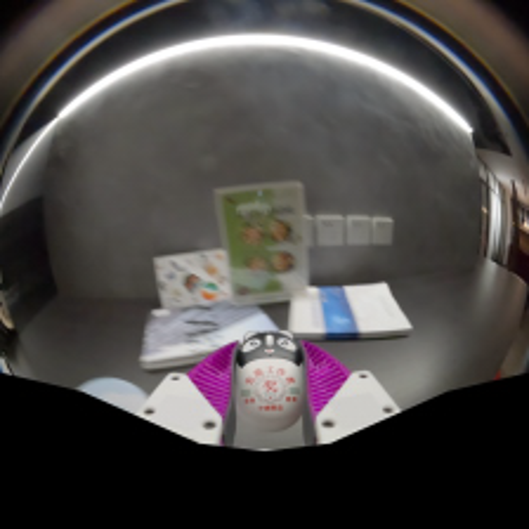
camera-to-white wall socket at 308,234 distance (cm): 61
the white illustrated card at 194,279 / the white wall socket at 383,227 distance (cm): 63
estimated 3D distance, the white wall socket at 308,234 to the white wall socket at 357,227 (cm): 17
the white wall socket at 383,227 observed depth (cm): 62
